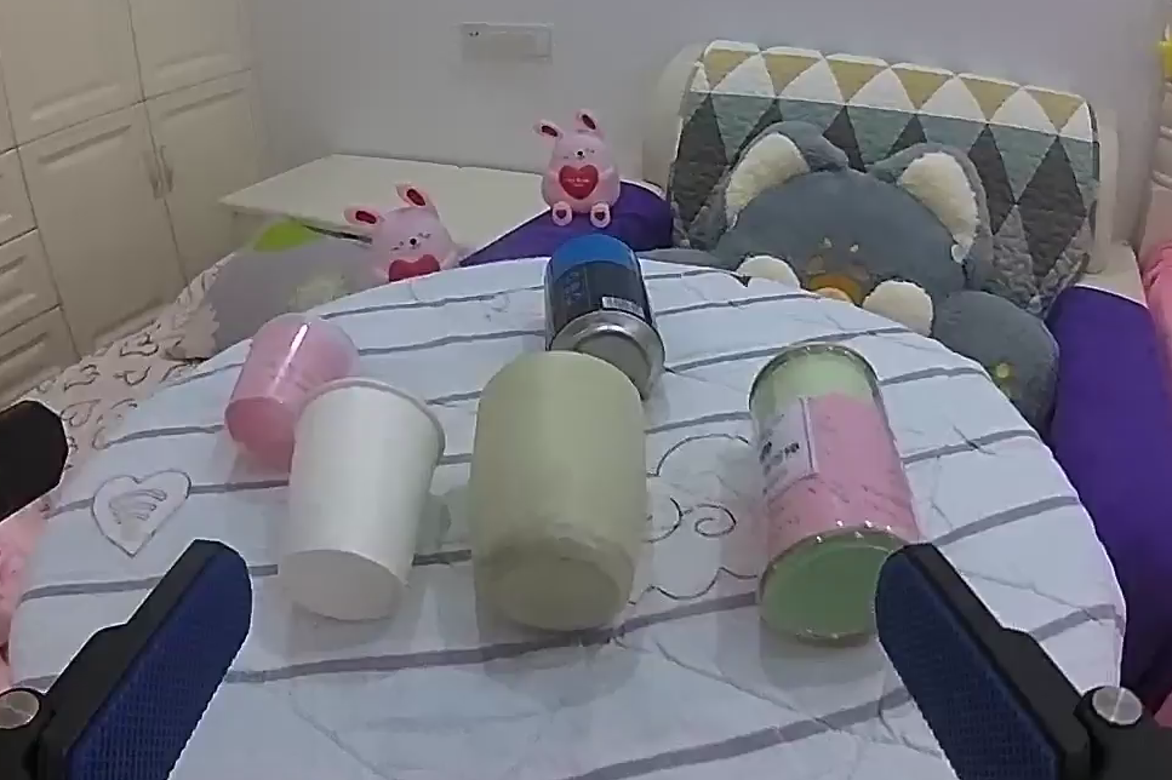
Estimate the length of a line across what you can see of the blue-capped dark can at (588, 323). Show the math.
Physical size ~ 5.9 cm
Edges: (548, 334), (651, 306)
Apparent size = sqrt((651 - 548)**2 + (334 - 306)**2) = 107 px
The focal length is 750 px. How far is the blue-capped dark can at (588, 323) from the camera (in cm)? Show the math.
Depth = focal length * physical size / apparent size = 750 * 5.9 / 107 = 41.4 cm
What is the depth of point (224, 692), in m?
0.252
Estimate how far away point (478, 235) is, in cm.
132.8
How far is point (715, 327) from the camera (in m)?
0.490
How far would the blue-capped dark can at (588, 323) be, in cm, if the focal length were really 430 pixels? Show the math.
Depth = focal length * physical size / apparent size = 430 * 5.9 / 107 = 23.7 cm
